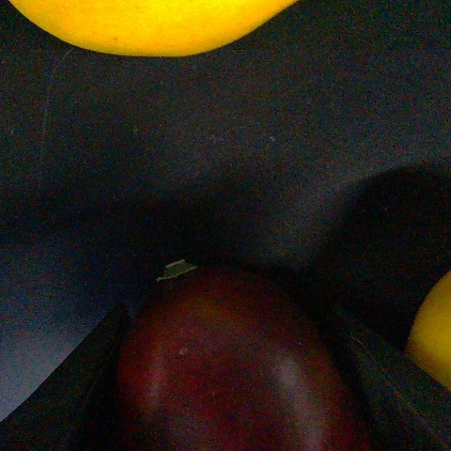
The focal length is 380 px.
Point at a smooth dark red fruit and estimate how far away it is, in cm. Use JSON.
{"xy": [225, 368], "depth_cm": 6.9}
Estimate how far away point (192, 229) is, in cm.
10.9
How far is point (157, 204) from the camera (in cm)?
11.0
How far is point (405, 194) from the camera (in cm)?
10.7
